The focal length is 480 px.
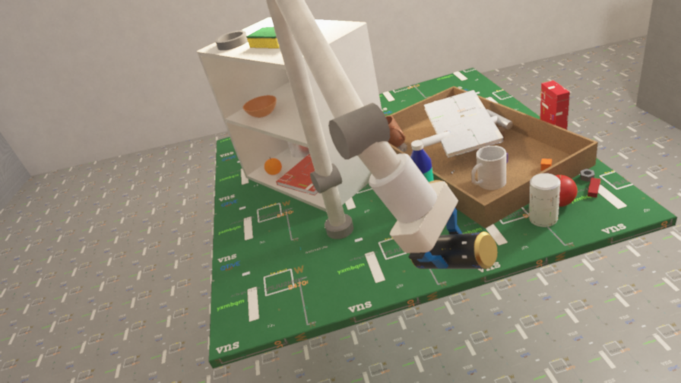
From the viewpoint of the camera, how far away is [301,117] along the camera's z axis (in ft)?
3.661

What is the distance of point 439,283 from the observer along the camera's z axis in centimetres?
110.5

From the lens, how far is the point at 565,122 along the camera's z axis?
140.9 centimetres

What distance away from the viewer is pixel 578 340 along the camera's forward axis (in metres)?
1.772

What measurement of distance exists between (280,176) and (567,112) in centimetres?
91.2

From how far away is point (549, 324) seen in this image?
72.81 inches

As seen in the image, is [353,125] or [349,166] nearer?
[353,125]

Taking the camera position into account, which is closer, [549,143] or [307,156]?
[549,143]

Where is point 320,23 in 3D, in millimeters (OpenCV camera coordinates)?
(-59, -492, 1391)

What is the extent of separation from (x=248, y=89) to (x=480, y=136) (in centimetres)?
76.1

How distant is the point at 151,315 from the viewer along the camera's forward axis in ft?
7.716

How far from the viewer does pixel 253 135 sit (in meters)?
1.640

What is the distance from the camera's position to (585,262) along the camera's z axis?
2058mm

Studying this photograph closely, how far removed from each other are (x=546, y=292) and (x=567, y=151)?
2.661 ft

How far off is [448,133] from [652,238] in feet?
4.152

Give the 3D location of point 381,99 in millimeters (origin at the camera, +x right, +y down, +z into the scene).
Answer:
(171, -378, 1966)

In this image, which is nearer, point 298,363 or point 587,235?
point 587,235
